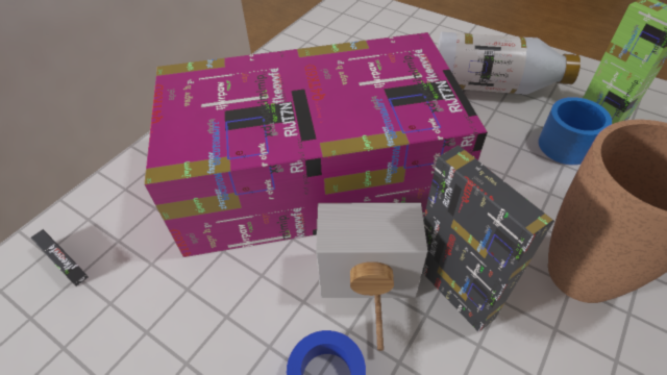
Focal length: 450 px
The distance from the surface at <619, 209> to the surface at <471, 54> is 249 mm.
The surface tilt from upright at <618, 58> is 0°.
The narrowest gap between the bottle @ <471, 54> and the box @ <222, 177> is 31 mm.
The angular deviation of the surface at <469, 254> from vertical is 0°.
